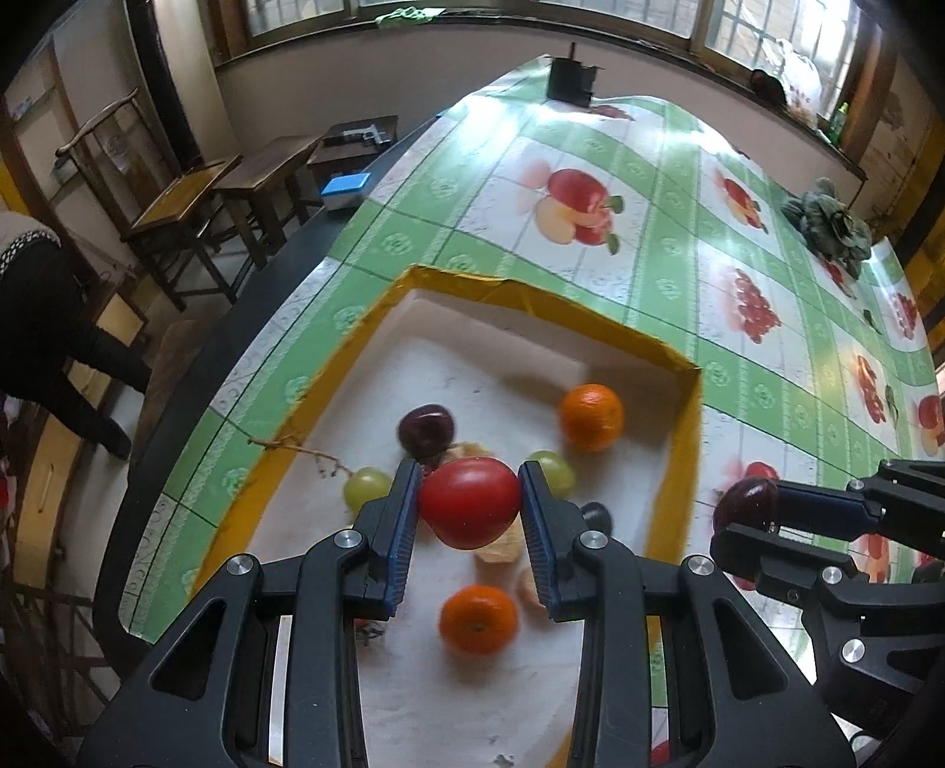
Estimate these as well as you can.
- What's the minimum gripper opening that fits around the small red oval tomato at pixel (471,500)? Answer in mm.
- The small red oval tomato at pixel (471,500): about 30 mm.
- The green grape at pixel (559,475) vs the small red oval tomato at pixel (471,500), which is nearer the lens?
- Closer: the small red oval tomato
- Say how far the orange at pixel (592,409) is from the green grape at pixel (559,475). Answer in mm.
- Roughly 37 mm in a straight line.
